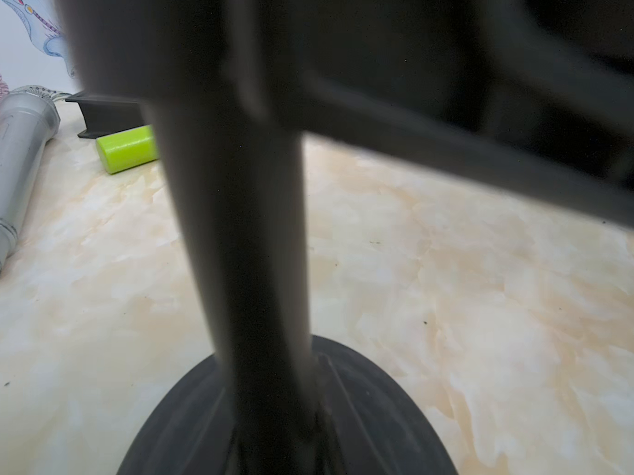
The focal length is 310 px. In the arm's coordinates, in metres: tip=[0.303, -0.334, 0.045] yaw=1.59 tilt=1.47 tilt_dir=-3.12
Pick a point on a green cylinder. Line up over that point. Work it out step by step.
Green cylinder: at (127, 149)
Spot straight below the gripper: (283, 443)
Error right in the picture ≈ -0.137 m
Error up in the picture ≈ 0.199 m
Picture right, in the arm's axes = (cos(yaw), sin(yaw)) = (cos(1.59), sin(1.59)) = (-0.019, 1.000)
Picture up, in the arm's axes = (-sin(yaw), cos(yaw)) = (-1.000, -0.019)
Move = error right × picture right + error up × picture up = -0.137 × (-0.019, 1.000) + 0.199 × (-1.000, -0.019) = (-0.196, -0.141) m
Target = tip + move = (0.303, -0.334) + (-0.196, -0.141) = (0.107, -0.475) m
Distance to move = √((-0.196)² + (-0.141)²) = 0.241 m
Lined up before the move (within 0.02 m)? 0.241 ≥ 0.02, so no
